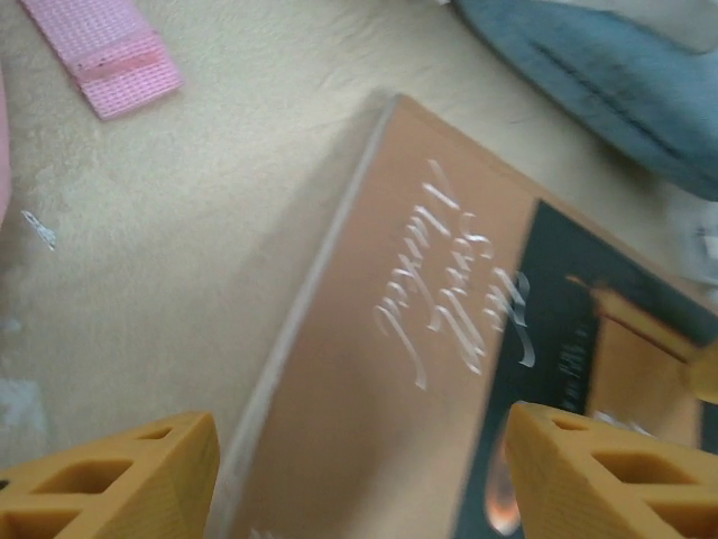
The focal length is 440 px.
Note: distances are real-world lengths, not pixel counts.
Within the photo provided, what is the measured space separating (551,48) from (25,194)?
180mm

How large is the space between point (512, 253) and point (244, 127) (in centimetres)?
9.9

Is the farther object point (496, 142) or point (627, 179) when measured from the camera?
point (627, 179)

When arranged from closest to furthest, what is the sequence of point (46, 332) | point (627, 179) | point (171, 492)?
point (171, 492), point (46, 332), point (627, 179)

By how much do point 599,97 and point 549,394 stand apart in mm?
118

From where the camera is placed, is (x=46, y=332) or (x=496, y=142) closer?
(x=46, y=332)

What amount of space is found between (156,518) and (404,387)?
74 millimetres

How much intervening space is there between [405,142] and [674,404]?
0.145 m

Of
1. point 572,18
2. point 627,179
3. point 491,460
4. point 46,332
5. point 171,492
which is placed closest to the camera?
point 171,492

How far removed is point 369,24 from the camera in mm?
163

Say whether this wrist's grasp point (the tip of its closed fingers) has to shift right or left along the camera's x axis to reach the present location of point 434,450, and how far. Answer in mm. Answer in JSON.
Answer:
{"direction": "right", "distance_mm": 22}

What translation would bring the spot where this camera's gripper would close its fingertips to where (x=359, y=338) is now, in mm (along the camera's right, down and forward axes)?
(1, -14, 30)

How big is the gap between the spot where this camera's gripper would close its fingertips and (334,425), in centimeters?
2.7

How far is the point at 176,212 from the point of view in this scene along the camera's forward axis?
0.127 m

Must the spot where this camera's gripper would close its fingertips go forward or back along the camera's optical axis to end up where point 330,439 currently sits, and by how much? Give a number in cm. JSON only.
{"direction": "forward", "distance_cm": 2.3}

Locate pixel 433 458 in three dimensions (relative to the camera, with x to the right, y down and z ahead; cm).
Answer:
(2.3, 5.5, 12.5)

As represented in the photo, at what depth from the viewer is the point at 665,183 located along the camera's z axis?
0.687 feet

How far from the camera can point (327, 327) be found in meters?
0.120

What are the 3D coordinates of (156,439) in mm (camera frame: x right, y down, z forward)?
(-36, 31, 78)

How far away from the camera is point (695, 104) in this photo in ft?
0.548

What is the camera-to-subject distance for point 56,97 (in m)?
0.121

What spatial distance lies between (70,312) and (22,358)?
0.049 ft

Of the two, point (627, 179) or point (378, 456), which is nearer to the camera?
point (378, 456)

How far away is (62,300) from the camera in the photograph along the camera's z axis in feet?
0.371

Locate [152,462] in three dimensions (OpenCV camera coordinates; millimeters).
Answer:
(-33, 31, 70)

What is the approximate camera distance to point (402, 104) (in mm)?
148

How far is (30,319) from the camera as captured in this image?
0.361 ft
